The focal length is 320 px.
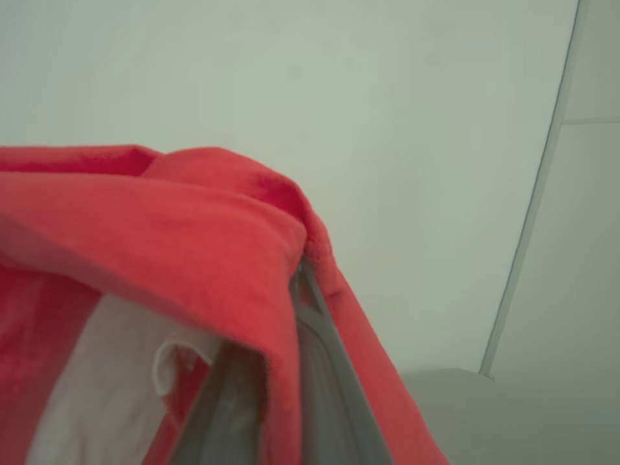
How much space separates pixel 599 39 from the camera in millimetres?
698

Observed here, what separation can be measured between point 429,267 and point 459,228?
0.113m

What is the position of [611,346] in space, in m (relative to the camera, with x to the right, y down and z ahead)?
(0.702, 0.264, 0.718)

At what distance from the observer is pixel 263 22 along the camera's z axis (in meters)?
0.451

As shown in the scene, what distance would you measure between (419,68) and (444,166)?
0.195 metres

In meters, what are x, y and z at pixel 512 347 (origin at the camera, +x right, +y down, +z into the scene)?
(0.556, 0.313, 0.860)

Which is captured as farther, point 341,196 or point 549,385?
point 549,385

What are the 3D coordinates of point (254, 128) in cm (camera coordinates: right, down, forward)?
(-8.1, -15.2, 47.8)

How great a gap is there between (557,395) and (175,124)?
103.5cm

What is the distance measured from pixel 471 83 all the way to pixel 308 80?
13.53 inches

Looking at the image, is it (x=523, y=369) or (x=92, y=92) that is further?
(x=523, y=369)

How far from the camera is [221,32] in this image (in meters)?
0.432

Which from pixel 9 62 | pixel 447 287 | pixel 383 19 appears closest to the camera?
pixel 9 62

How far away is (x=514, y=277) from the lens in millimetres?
859

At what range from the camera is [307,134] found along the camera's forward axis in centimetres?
51.8

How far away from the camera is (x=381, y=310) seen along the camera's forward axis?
67.3cm

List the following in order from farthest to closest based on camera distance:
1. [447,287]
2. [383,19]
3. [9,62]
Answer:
1. [447,287]
2. [383,19]
3. [9,62]

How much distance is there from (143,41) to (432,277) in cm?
68.1

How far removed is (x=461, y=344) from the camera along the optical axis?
0.828m

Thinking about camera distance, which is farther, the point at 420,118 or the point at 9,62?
the point at 420,118

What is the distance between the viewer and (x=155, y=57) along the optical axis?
1.330 feet

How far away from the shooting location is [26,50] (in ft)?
1.146

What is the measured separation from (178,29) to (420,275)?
623 mm
